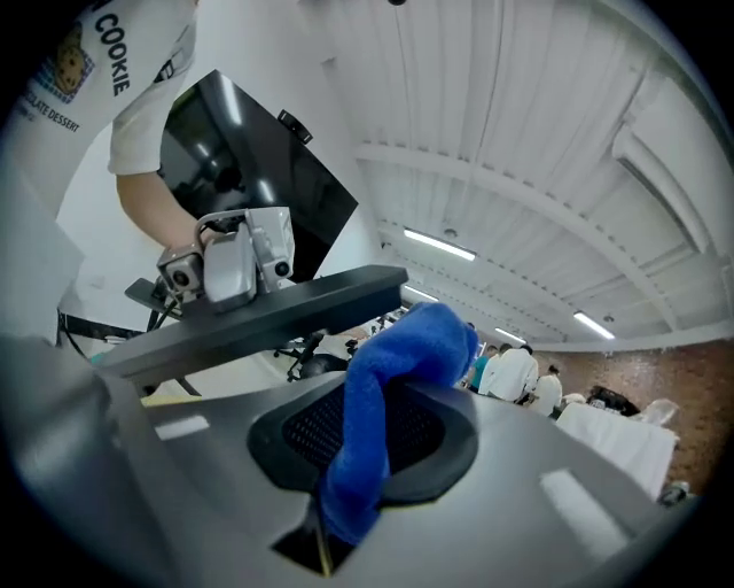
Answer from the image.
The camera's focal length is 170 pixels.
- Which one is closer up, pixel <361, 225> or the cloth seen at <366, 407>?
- The cloth seen at <366, 407>
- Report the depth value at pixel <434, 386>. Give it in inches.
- About 3.1 inches
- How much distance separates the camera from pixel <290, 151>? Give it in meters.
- About 0.782 meters
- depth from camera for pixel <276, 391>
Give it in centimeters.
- About 6.7 centimeters
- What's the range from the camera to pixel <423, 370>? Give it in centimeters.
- About 8.8 centimeters
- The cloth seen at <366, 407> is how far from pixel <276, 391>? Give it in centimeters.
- About 4.4 centimeters
